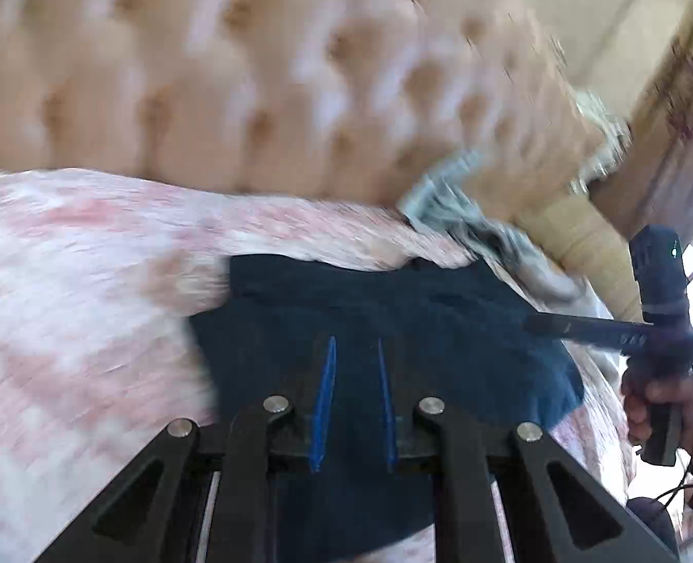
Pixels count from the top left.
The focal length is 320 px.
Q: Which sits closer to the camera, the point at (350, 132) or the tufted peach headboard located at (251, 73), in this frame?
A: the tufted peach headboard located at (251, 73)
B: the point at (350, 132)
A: A
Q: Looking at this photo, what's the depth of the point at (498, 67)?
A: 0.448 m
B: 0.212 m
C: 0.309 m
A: A
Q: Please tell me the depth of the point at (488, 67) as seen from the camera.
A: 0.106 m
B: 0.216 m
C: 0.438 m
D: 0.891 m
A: C
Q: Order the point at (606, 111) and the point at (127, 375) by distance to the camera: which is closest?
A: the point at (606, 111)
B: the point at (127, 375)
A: B
